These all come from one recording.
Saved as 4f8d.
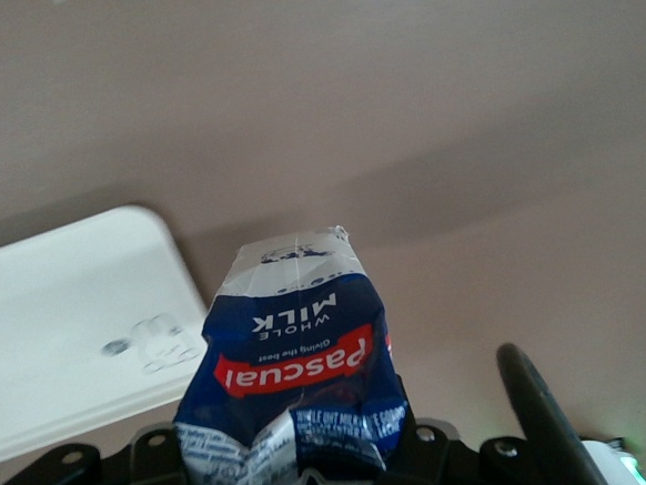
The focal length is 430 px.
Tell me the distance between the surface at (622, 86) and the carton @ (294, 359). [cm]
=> 47.2 cm.
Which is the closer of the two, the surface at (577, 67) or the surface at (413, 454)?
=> The surface at (413, 454).
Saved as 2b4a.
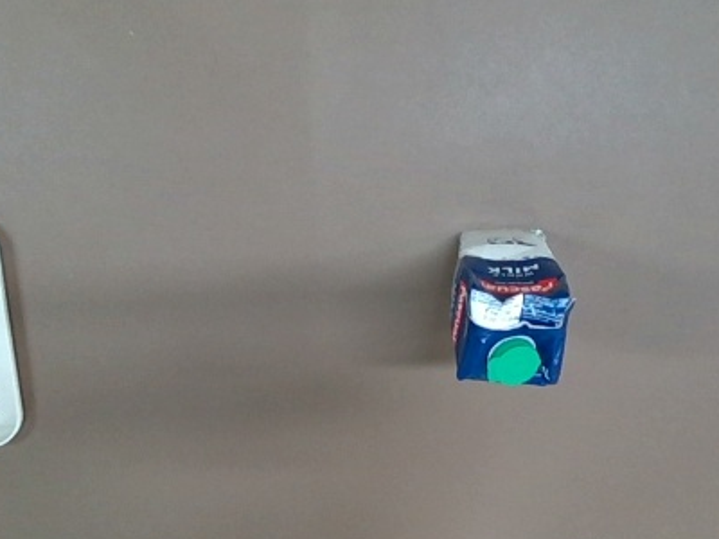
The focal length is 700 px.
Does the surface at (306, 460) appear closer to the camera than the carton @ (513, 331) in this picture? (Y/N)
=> N.
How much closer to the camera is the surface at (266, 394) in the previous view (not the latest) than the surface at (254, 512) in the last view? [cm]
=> 57.3 cm.
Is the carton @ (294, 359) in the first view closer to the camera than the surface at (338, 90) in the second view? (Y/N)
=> Y.
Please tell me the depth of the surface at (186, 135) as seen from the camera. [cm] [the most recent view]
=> 63.5 cm.
